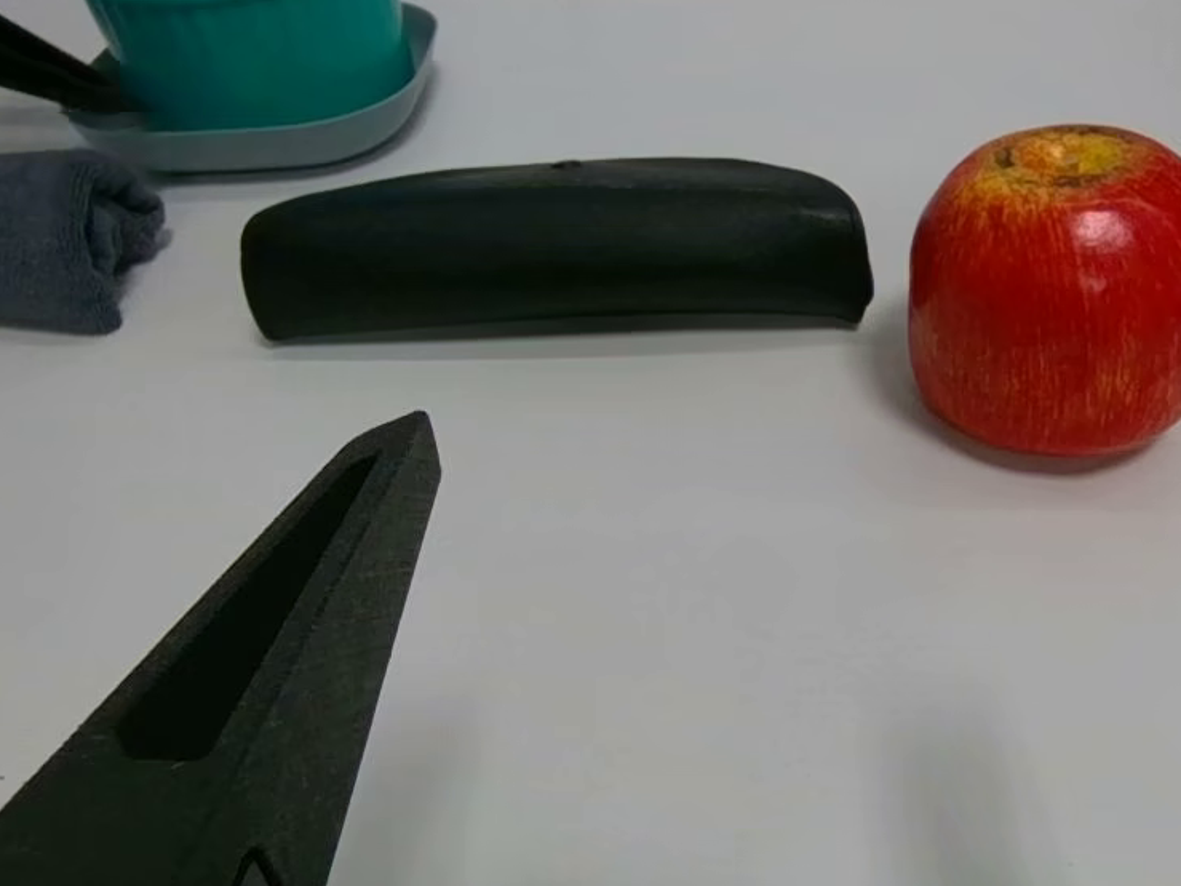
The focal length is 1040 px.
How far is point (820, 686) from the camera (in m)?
0.221
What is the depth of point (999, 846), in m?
0.194
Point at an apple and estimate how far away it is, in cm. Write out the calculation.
Pixel: (1069, 291)
Edge pixels: (1062, 459), (1078, 125)
Size in the image = √((1078 - 1062)² + (459 - 125)²) = 334 px
True size ≈ 8.0 cm
Depth = focal length × true size / size in the image = 1040 × 8.0 / 334 = 24.9 cm
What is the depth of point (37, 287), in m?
0.308
